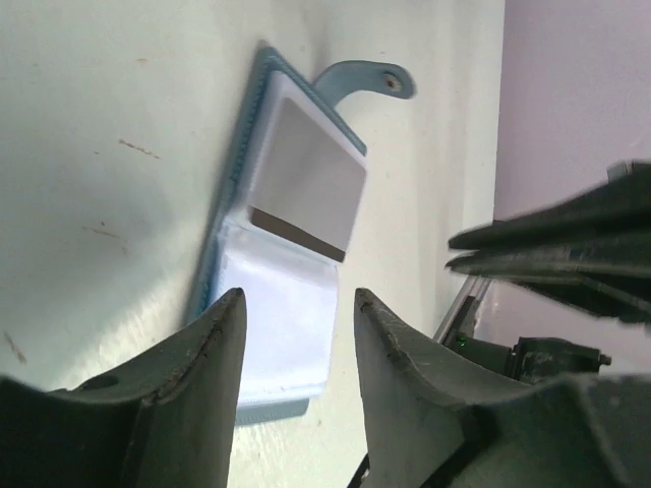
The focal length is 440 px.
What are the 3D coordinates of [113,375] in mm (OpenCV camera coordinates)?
(-38, 23, 75)

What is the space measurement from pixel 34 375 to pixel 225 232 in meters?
0.078

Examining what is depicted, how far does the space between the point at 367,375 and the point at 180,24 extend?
4.95 inches

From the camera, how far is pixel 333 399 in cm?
28.3

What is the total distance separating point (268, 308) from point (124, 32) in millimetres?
118

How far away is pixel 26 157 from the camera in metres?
0.108

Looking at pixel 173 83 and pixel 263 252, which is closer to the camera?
pixel 173 83

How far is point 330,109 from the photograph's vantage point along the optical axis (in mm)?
219

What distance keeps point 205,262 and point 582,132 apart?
64.3 centimetres

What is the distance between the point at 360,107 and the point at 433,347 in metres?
0.195

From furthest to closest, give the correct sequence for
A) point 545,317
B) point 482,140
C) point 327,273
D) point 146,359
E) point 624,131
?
point 545,317 > point 624,131 > point 482,140 > point 327,273 > point 146,359

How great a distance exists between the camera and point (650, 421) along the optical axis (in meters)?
0.033

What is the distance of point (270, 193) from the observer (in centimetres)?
18.2

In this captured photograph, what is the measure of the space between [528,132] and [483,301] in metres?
0.261

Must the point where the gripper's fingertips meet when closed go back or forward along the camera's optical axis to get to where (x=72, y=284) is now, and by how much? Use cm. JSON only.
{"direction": "back", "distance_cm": 2.7}

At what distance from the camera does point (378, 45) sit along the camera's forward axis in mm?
269

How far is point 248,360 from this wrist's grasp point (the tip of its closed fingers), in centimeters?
5.5

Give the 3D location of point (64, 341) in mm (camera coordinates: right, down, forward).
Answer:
(-76, 28, 122)

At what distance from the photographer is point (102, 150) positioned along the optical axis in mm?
125

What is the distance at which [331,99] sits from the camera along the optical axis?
0.742 feet

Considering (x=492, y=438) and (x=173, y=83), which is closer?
(x=492, y=438)

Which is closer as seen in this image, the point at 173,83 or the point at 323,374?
the point at 173,83

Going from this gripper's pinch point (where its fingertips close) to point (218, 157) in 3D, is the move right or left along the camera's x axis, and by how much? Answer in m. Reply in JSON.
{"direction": "left", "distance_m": 0.032}

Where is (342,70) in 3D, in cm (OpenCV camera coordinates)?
(0.8, -8.9, 22.5)

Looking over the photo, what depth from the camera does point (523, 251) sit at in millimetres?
171

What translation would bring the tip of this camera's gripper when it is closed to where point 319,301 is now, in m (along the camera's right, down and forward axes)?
(0.006, 0.011, 0.076)

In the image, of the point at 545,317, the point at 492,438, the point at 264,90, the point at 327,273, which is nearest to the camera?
the point at 492,438
